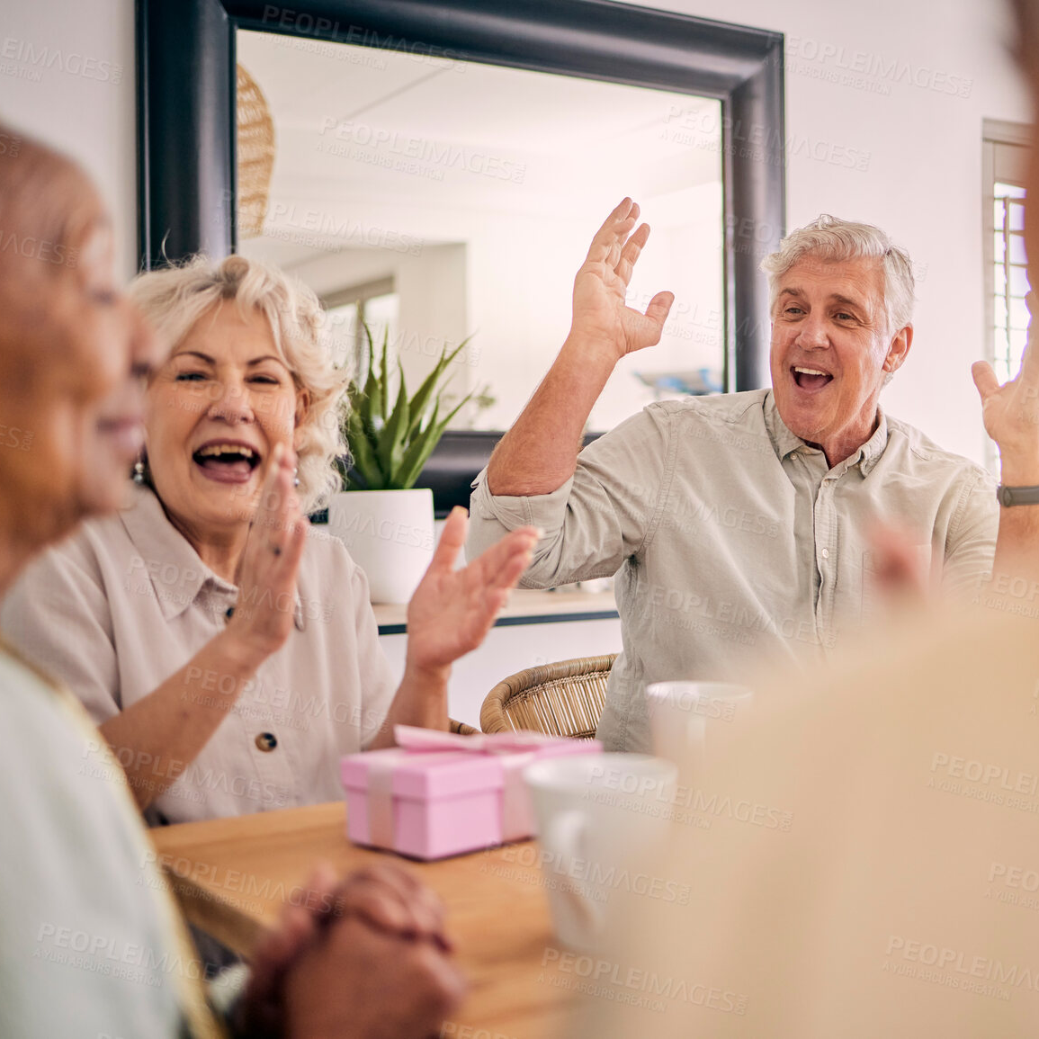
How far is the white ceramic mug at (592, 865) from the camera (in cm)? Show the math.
Endpoints: (588, 753), (588, 953)
True size ≈ 10.1 cm
Size in pixels = 953 - 753 = 200 px
Focal length ≈ 1130 px
Depth = focal length × true size / size in pixels = 1130 × 10.1 / 200 = 57.1 cm
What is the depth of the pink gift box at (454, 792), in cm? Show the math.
Endpoints: (349, 838), (599, 744)
True size ≈ 18.2 cm
Size in pixels = √((599 - 349)² + (838 - 744)²) = 267 px
Depth = focal length × true size / size in pixels = 1130 × 18.2 / 267 = 77.0 cm
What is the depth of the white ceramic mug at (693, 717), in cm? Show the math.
Endpoints: (646, 695), (751, 695)
True size ≈ 7.6 cm
Size in pixels = 751 - 646 = 105 px
Depth = focal length × true size / size in pixels = 1130 × 7.6 / 105 = 81.8 cm
